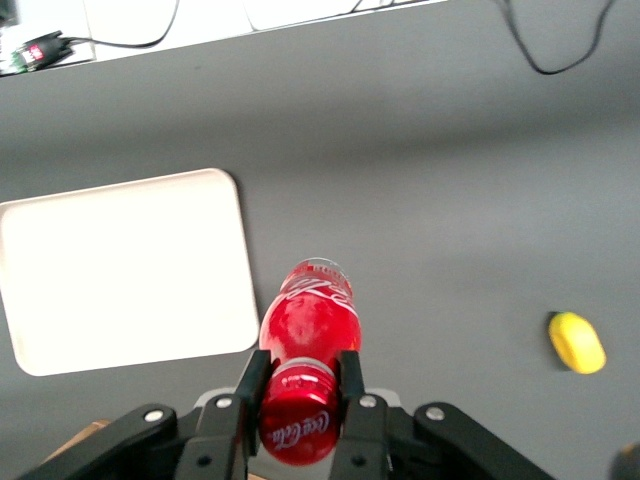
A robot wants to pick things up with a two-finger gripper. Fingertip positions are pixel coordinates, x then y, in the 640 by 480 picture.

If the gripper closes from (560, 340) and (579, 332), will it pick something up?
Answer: No

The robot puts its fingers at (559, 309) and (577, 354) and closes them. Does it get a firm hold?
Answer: No

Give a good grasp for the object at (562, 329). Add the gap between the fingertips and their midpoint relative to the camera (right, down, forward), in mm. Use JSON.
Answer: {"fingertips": [[545, 348], [596, 329]], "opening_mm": 74, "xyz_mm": [340, 136, 528]}

